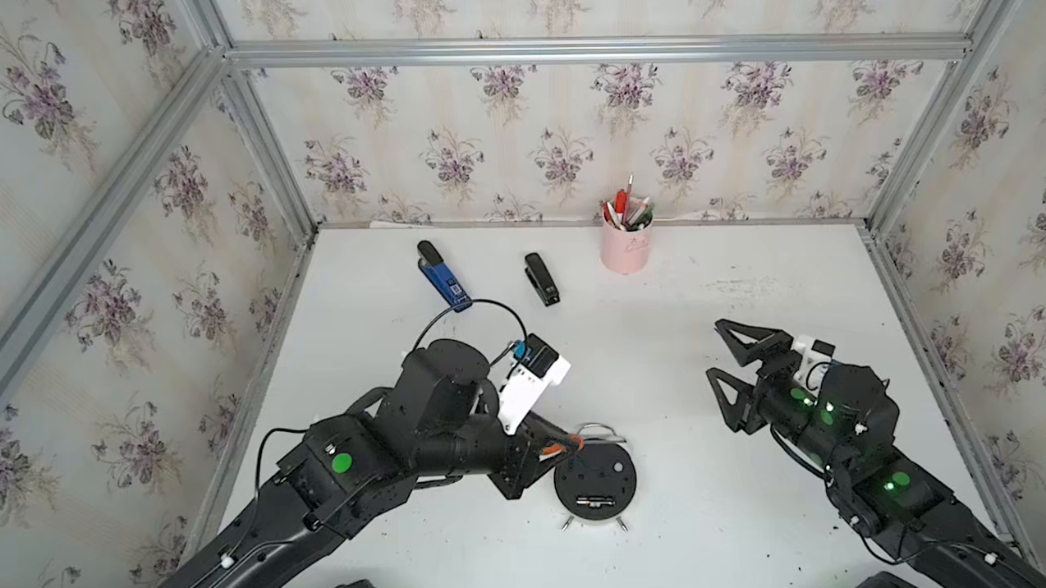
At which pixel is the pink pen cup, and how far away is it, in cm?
(626, 240), 108.5 cm
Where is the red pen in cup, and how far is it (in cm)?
(621, 196), 109.1 cm
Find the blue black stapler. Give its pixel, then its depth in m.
(440, 275), 1.101 m
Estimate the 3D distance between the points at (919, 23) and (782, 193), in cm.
37.7
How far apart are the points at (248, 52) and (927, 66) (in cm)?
111.5
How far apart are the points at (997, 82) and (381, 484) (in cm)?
106.2
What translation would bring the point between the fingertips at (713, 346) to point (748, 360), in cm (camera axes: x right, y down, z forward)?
1.9, 0.6, -8.9
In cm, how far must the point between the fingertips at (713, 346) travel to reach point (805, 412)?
14.6
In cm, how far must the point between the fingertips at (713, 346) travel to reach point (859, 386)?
20.8
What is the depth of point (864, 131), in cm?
111.4
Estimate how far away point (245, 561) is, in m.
0.422
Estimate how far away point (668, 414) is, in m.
0.963
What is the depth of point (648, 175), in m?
1.199
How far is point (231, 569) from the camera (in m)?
0.418
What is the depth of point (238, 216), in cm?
104.2
